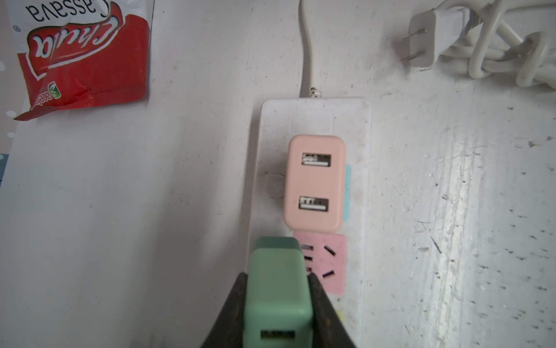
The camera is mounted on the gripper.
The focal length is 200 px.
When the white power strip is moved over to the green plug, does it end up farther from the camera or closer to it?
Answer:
closer
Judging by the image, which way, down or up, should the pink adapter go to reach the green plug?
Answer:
down
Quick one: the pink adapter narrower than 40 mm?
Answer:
yes
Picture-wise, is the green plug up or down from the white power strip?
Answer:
down
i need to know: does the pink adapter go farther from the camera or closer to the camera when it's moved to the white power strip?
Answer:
farther
